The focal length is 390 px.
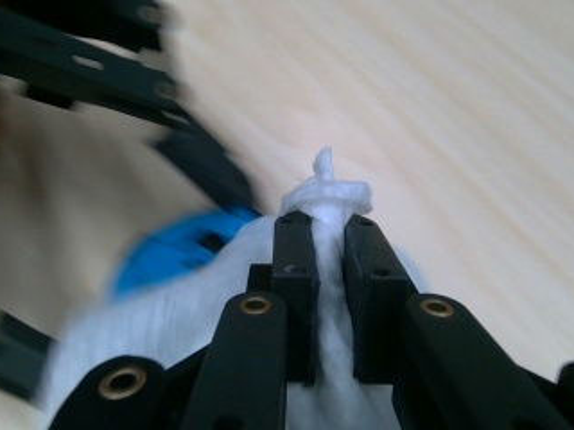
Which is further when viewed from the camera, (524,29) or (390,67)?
(524,29)

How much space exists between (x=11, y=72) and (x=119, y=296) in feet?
0.209

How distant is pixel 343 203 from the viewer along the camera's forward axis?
101 mm

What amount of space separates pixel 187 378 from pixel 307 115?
0.141 meters

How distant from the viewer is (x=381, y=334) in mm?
75

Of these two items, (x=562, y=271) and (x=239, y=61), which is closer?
(x=562, y=271)

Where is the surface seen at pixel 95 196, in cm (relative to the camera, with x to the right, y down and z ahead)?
(-7.6, -0.8, 15.4)

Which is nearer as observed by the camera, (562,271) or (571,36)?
(562,271)

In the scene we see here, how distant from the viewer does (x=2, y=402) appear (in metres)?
0.119

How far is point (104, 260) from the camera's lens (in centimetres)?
14.3

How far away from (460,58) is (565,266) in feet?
0.384

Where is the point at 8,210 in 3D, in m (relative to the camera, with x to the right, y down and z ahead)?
(-0.108, -0.002, 0.149)

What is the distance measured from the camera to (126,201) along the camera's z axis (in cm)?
15.4

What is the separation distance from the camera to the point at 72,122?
6.70 inches

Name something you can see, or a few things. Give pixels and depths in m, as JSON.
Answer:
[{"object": "white wipe", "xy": [325, 201], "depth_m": 0.099}]

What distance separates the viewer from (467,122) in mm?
185

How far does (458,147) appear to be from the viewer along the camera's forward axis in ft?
0.584

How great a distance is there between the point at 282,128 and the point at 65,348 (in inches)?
4.85
